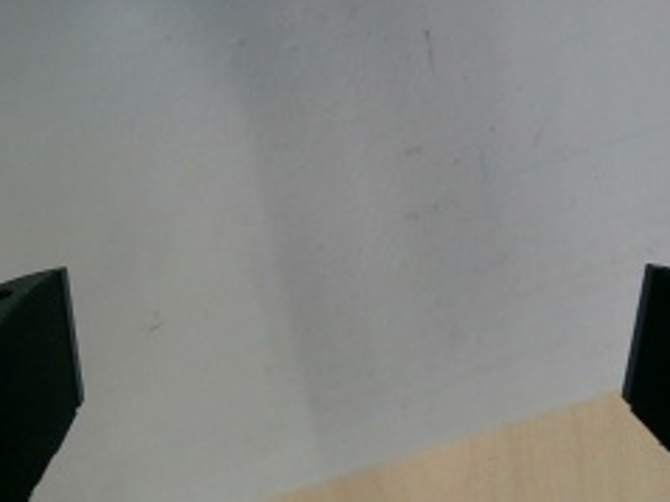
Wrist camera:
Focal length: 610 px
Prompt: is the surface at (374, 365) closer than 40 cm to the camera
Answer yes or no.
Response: yes

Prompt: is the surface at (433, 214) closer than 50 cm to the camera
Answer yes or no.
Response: yes

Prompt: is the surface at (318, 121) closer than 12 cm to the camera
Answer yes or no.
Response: no

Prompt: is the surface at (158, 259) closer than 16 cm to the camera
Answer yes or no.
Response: no

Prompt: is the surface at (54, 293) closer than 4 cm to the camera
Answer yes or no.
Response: no

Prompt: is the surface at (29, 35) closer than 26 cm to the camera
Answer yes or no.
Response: yes

